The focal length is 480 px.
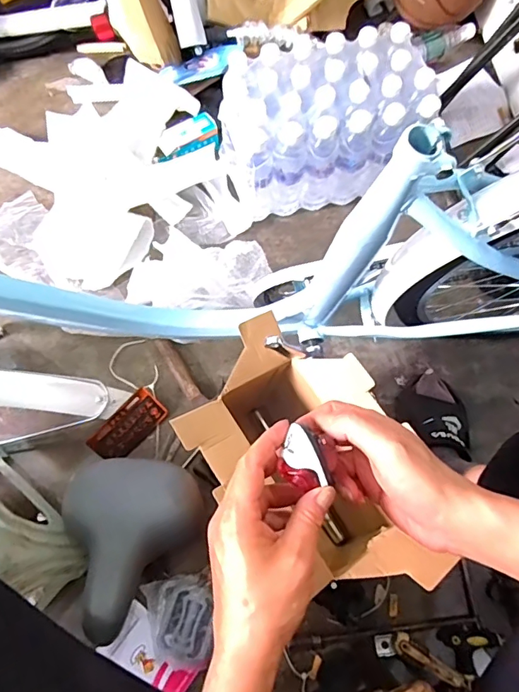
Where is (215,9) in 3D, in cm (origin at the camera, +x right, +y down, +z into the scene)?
(-9.9, -76.2, 108.0)

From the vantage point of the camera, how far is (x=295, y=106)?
0.850 m

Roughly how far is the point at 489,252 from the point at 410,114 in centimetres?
49.6

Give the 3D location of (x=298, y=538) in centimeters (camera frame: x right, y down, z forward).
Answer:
(2.8, 13.4, 33.3)

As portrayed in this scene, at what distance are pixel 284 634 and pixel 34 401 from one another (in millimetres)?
578

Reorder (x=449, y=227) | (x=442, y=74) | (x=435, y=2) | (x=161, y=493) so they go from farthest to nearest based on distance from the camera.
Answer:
1. (x=442, y=74)
2. (x=435, y=2)
3. (x=161, y=493)
4. (x=449, y=227)

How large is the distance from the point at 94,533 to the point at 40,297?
31.9 centimetres

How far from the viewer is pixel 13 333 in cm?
89.7

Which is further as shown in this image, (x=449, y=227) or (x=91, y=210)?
(x=91, y=210)

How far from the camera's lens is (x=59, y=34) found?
112.7 cm

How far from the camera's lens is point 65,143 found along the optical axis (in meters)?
0.925

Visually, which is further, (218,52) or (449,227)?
(218,52)

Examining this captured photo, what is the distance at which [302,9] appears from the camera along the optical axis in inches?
41.61

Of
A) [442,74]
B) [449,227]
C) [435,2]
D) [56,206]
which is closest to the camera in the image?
[449,227]

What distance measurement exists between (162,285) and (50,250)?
23.4cm

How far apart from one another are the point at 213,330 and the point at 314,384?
0.523 ft

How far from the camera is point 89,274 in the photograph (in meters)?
0.931

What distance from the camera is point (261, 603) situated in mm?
309

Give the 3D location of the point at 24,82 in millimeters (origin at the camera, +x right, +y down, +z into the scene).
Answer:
(-548, -615, 1113)

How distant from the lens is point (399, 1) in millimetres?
1124

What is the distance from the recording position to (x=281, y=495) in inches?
15.69

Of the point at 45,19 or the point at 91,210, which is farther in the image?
the point at 45,19

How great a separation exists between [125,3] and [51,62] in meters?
0.267
